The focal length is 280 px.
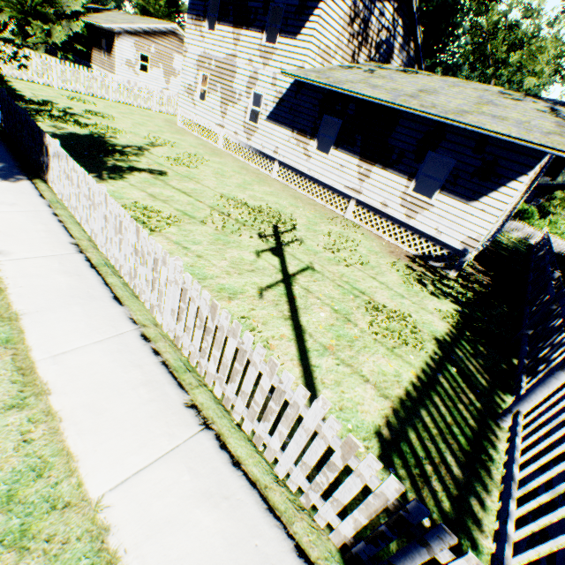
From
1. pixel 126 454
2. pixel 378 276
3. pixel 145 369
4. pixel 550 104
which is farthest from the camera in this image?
pixel 550 104

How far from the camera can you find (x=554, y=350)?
5145 mm

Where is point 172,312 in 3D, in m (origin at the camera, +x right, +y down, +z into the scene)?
(-1.53, 0.41, 3.94)

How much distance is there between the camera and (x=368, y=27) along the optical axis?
14172 mm

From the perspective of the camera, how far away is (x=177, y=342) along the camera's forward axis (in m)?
4.03

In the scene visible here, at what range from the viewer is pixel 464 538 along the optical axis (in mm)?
3158

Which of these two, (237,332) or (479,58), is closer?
(237,332)

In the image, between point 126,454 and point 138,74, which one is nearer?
point 126,454

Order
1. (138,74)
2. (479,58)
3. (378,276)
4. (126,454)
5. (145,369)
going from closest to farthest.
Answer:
(126,454) < (145,369) < (378,276) < (138,74) < (479,58)

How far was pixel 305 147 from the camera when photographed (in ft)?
44.8

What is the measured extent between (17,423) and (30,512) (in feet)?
2.79

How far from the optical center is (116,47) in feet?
83.4

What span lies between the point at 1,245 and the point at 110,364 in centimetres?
317

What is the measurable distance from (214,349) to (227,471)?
50.0 inches

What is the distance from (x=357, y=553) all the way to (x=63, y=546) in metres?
2.40

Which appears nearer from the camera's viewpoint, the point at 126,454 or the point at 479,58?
the point at 126,454

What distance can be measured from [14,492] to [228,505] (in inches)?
69.2

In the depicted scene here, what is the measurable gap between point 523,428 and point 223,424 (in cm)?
440

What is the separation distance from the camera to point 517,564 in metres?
3.10

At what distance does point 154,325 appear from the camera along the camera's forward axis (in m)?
4.23

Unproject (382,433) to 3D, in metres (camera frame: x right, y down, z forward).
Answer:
(1.41, 2.13, 3.97)

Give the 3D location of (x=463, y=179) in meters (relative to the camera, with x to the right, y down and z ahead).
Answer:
(6.27, -3.57, 9.80)

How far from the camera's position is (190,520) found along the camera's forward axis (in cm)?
250
